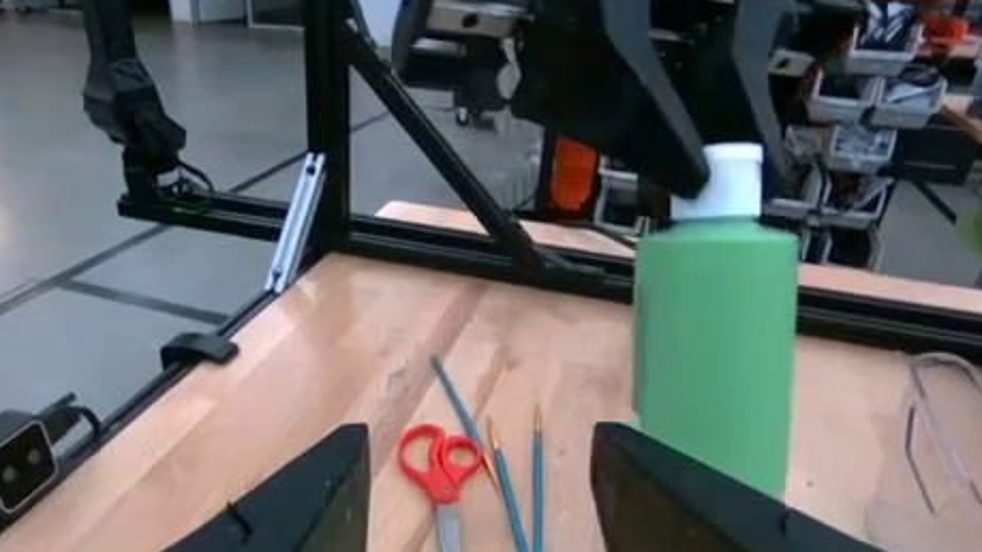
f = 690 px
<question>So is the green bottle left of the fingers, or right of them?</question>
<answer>right</answer>
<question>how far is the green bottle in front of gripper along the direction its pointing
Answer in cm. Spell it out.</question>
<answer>ten centimetres</answer>
